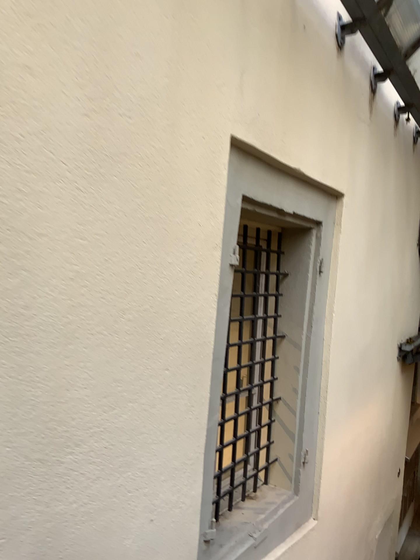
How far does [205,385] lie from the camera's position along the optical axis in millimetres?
1486

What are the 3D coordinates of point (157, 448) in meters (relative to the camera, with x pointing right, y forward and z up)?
(-0.15, 1.29, -0.47)

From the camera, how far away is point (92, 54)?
98 cm

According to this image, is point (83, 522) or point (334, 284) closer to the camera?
point (83, 522)

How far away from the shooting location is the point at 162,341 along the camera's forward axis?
127 centimetres

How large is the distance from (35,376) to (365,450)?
9.53 ft

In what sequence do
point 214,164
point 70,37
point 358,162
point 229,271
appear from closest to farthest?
point 70,37 → point 214,164 → point 229,271 → point 358,162

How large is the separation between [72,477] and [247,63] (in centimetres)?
131

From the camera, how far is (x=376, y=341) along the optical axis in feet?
10.6

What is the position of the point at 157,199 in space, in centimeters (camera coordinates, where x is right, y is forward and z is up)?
(-14, 120, 20)

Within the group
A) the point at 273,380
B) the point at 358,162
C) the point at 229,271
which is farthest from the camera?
the point at 358,162

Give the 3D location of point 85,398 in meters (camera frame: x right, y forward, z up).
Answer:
(-0.28, 1.05, -0.27)

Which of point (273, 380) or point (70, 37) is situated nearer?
point (70, 37)

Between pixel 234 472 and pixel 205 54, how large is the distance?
169 centimetres

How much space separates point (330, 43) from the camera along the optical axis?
213 centimetres

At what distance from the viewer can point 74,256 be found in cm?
98

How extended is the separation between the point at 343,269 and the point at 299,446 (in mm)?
964

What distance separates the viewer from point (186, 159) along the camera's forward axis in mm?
1288

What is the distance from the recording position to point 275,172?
73.5 inches

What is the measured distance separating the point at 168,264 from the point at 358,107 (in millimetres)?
1848

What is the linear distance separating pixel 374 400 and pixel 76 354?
9.25 feet

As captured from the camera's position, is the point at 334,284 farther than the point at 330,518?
No

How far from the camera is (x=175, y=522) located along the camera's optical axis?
140 centimetres
